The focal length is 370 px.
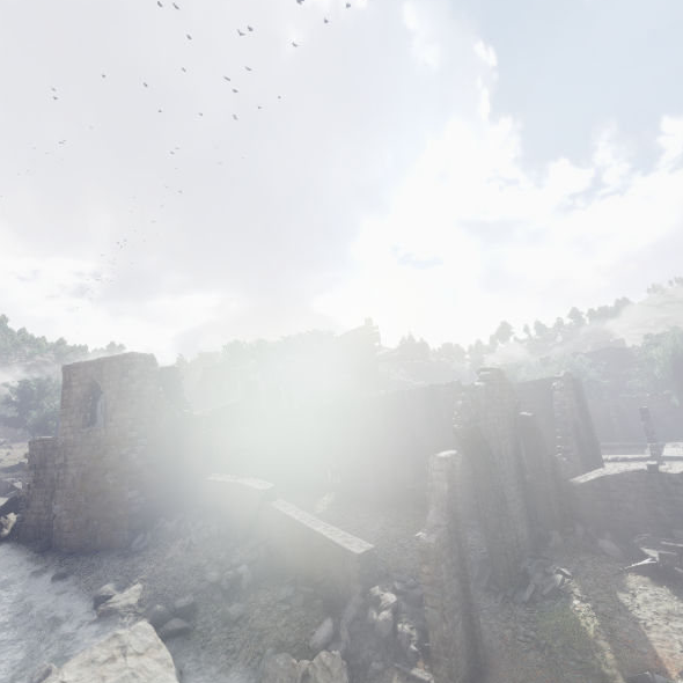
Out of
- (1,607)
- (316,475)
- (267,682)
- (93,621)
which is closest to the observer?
(267,682)

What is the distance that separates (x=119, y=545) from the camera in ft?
70.4

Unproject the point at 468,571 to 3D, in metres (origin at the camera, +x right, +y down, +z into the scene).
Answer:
(3.52, 6.39, 10.25)

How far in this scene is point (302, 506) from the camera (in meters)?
24.3

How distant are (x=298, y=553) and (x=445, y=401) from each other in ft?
37.0

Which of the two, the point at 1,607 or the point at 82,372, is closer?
the point at 1,607

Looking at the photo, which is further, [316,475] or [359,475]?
[316,475]

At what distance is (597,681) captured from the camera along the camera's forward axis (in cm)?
897

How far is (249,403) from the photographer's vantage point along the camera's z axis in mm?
32307

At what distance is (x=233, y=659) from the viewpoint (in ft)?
40.3

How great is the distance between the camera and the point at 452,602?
31.9ft

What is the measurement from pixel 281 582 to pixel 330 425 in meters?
13.2

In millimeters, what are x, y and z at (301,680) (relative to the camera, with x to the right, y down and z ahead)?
(-1063, 9199, 10194)

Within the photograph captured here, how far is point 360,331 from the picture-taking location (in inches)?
2595

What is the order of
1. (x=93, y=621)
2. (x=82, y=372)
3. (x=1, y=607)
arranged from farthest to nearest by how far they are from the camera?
(x=82, y=372) → (x=1, y=607) → (x=93, y=621)

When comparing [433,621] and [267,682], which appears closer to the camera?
[433,621]

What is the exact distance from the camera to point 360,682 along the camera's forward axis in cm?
1051

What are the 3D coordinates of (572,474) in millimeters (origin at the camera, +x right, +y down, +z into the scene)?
(12546, 7262, 19863)

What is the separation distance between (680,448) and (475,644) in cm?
3086

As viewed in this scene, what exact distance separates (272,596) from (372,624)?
4.95m

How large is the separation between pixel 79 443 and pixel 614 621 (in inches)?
1090

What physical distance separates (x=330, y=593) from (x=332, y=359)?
51998mm

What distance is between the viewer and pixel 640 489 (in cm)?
1554
